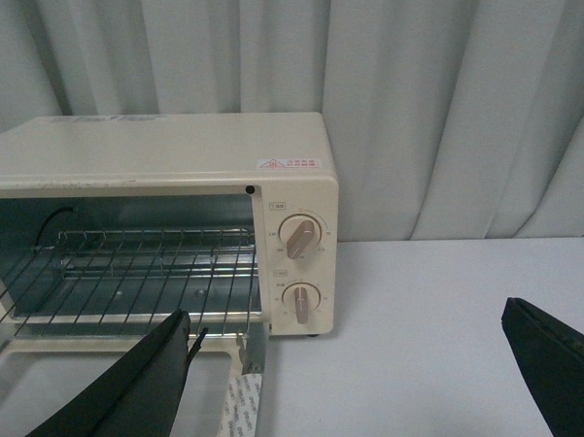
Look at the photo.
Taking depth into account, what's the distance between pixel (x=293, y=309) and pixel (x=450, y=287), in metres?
About 0.242 metres.
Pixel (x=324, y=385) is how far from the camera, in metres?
Roughly 0.382 metres from the viewpoint.
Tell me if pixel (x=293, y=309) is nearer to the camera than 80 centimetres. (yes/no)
yes
